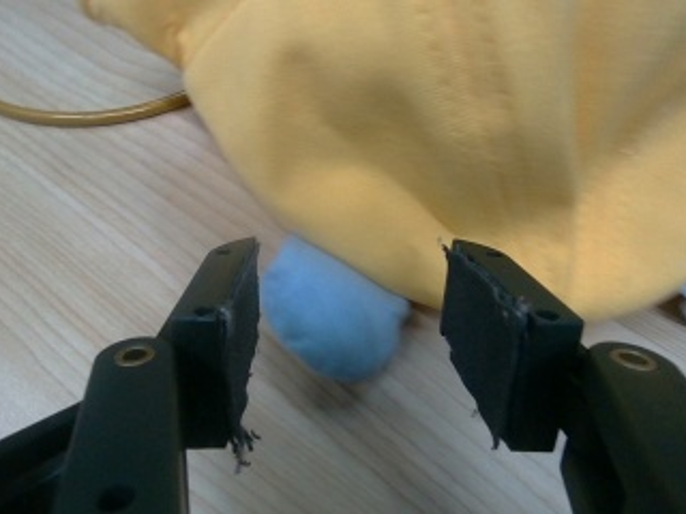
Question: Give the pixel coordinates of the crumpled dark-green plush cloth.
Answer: can't see any crumpled dark-green plush cloth

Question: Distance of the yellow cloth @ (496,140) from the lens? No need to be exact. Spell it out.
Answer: five inches

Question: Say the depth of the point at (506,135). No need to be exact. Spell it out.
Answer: five inches

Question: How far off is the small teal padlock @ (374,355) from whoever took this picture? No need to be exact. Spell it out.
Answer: no small teal padlock visible

